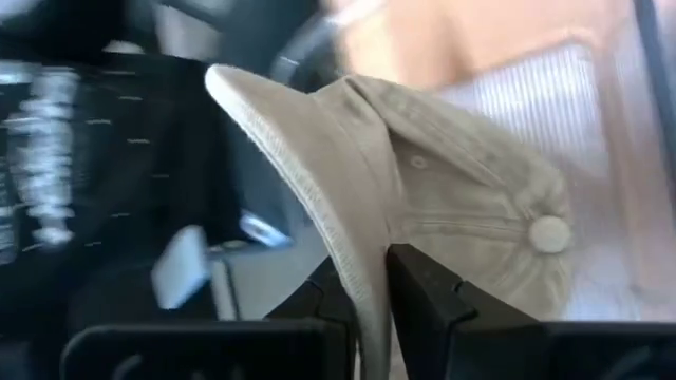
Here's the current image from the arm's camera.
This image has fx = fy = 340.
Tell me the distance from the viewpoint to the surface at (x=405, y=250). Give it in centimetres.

Estimated at 9.5 cm.

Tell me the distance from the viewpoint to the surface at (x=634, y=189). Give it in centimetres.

Estimated at 17.2 cm.

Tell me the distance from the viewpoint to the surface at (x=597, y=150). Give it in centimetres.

Estimated at 17.9 cm.

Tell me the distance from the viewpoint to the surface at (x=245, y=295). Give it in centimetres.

Estimated at 174.9 cm.

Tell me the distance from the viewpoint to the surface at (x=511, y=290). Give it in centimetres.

Estimated at 18.8 cm.

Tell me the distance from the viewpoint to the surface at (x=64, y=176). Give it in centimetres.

Estimated at 57.4 cm.

